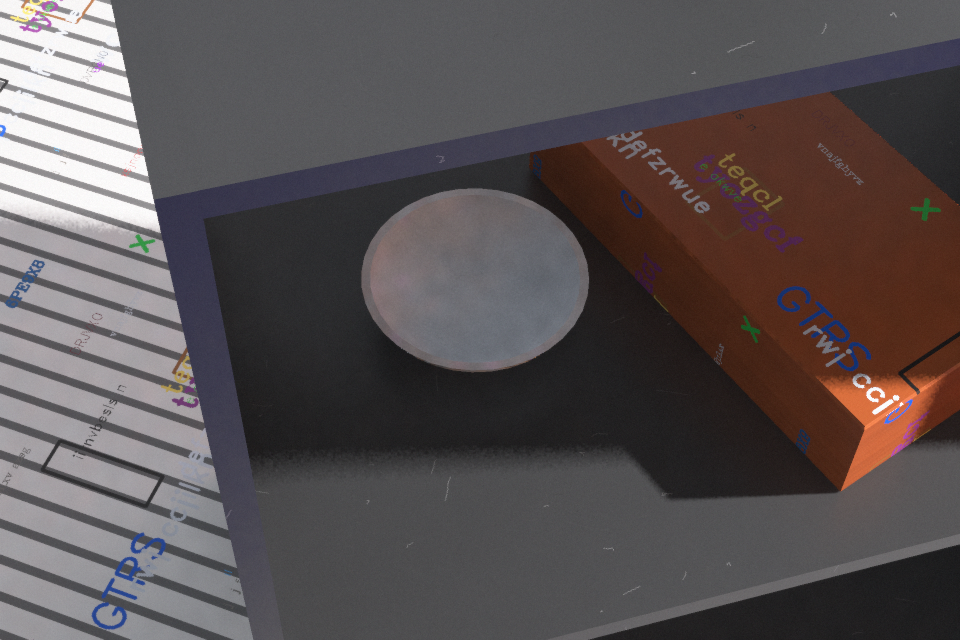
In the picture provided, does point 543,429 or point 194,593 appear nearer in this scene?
point 543,429

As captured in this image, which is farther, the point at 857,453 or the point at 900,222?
the point at 900,222

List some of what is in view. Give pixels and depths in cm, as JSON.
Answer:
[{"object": "bowl", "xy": [475, 279], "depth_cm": 57.8}]

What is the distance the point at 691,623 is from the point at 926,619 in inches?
4.32

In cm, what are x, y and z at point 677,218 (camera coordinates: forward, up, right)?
(55.0, 3.4, 6.6)

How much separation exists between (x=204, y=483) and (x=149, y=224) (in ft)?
0.56

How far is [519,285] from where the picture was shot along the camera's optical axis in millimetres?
577

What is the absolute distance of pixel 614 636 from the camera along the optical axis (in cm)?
76.0

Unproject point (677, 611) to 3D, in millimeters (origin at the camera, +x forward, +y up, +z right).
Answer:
(514, -91, 61)

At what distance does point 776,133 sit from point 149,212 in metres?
0.44

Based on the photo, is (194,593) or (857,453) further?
(194,593)

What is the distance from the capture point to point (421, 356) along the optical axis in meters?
0.54

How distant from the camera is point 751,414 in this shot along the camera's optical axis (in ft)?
1.81

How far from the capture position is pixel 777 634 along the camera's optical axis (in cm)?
76.2

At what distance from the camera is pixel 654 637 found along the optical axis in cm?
76.0

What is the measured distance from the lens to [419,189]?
60.6 centimetres

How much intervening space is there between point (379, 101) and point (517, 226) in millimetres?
270

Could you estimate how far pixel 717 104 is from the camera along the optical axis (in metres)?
0.32
